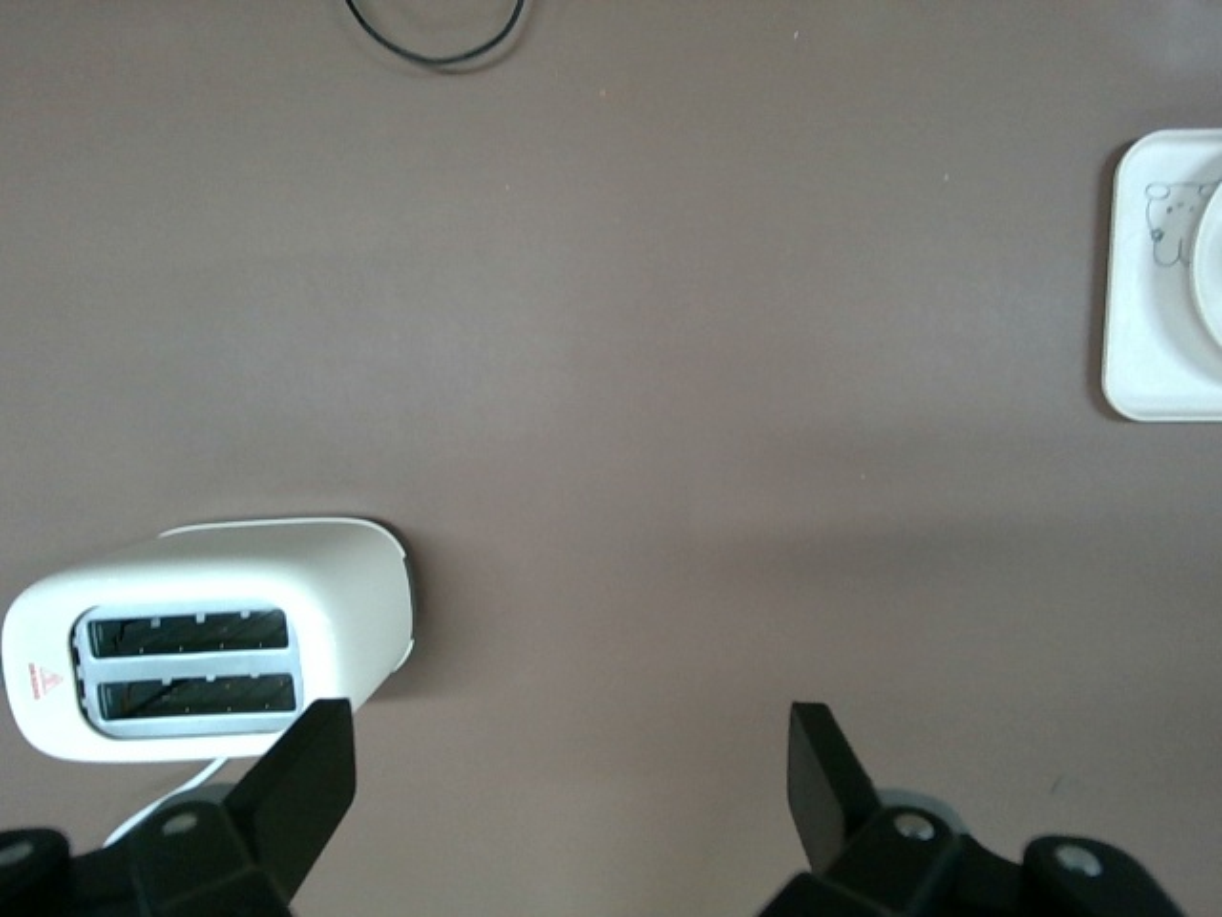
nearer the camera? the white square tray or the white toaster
the white toaster
